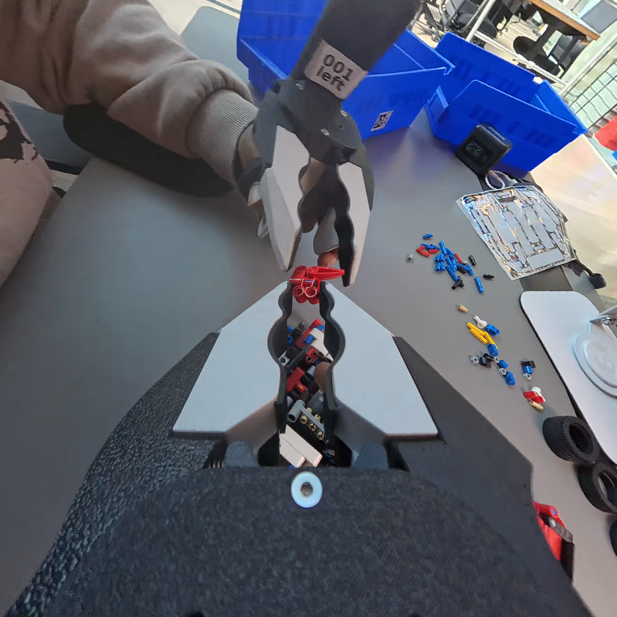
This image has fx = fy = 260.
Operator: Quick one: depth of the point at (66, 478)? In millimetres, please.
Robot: 162 millimetres
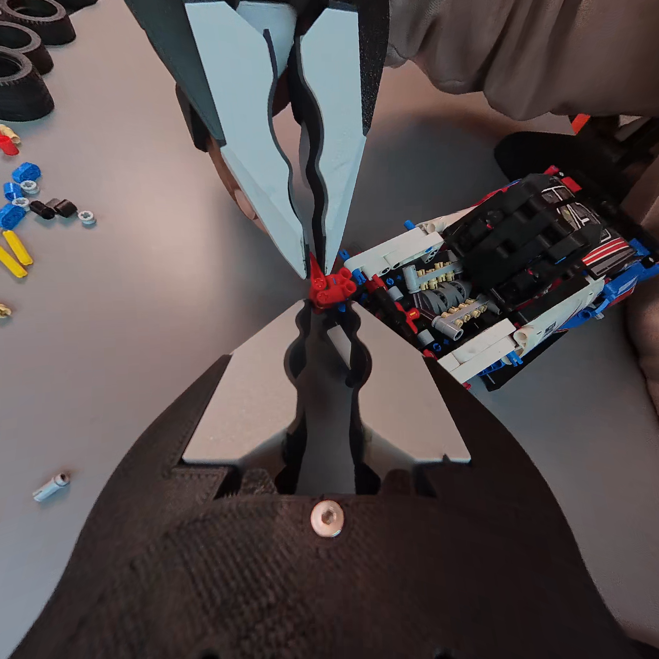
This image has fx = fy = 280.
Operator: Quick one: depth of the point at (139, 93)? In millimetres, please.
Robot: 227 millimetres
